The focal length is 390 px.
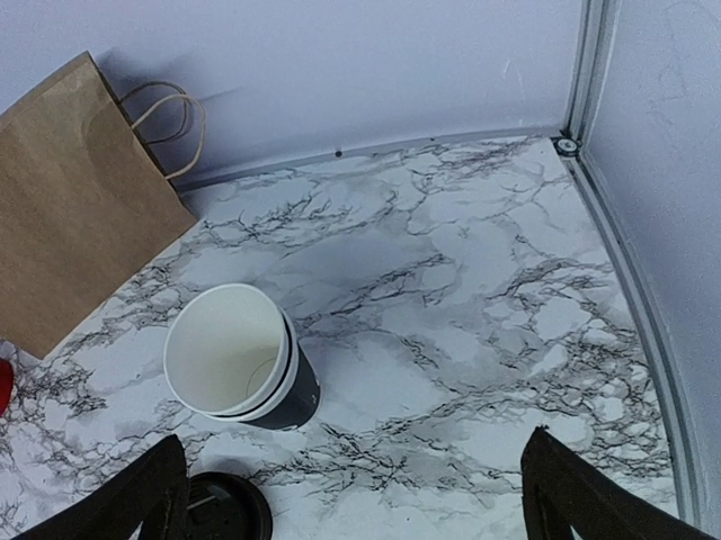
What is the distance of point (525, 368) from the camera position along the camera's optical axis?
0.305 m

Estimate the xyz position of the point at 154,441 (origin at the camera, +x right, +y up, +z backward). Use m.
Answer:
(-0.197, -0.176, -0.330)

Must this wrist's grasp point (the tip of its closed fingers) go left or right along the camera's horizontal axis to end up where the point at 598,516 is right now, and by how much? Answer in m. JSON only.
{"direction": "right", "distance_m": 0.049}

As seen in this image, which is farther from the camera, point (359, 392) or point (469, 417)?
point (359, 392)

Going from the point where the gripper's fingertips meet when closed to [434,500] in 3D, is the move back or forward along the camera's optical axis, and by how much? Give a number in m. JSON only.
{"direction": "forward", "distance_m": 0.168}

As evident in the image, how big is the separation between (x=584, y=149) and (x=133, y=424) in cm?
65.2

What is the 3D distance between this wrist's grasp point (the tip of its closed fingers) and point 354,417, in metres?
0.233

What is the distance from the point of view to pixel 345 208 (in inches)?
17.66

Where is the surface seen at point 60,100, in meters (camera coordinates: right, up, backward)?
(-0.278, 0.159, -0.276)

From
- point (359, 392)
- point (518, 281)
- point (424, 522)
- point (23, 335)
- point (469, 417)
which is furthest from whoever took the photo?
point (23, 335)

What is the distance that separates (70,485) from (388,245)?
45.6 centimetres

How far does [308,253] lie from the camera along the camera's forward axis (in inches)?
16.65

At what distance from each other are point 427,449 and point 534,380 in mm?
108

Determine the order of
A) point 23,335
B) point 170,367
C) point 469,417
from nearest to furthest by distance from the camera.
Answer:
point 170,367 → point 469,417 → point 23,335

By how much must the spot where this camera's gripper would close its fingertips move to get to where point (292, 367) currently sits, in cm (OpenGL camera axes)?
(-3.8, -1.1, -14.1)

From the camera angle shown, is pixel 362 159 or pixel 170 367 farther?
pixel 362 159

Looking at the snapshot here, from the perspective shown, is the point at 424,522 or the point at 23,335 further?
the point at 23,335

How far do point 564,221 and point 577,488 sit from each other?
377 millimetres

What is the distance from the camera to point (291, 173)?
50.4 cm

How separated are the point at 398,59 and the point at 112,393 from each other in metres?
0.510

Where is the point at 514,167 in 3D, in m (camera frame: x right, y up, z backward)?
(0.199, 0.122, -0.436)

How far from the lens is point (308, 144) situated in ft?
1.698

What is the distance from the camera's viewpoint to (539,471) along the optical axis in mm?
83

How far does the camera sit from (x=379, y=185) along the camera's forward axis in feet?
1.509

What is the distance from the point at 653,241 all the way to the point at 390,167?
331 mm

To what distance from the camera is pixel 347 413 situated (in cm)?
31.7

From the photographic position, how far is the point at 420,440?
0.957ft
